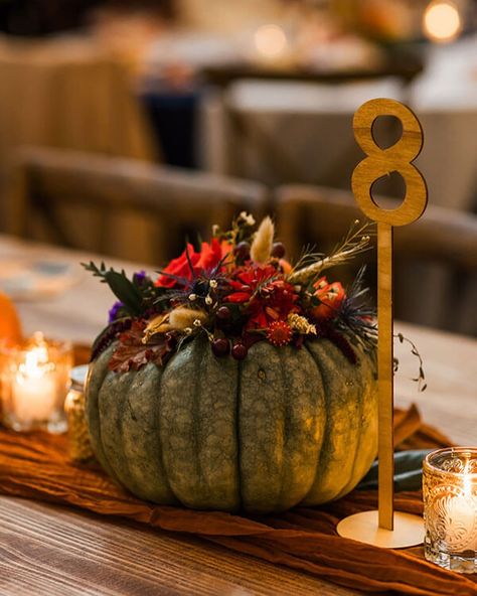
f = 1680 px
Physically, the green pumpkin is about twenty-three centimetres in length.
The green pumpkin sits one hundred thirty-three centimetres from the camera.
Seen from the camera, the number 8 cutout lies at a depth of one hundred twenty-eight centimetres.
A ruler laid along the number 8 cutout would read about ten centimetres.
